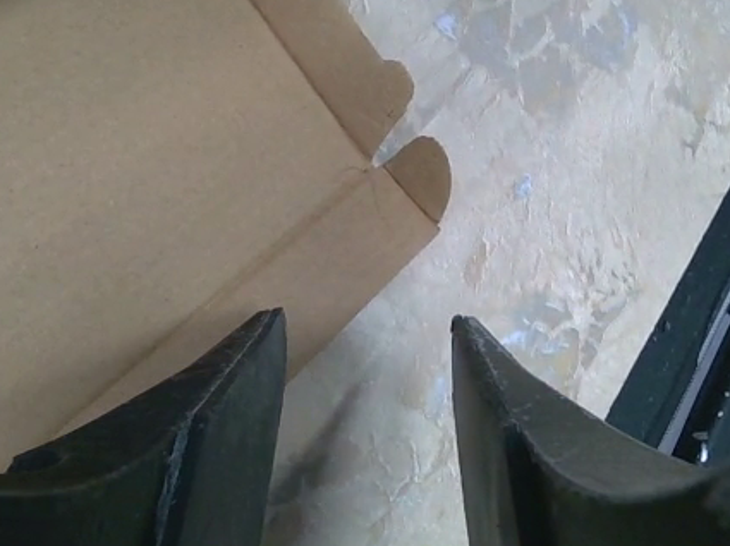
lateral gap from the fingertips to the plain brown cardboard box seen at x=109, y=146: left 0.054 meters
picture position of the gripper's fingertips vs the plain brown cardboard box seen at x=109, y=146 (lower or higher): lower
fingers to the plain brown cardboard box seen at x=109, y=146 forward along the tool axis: 0.024 meters
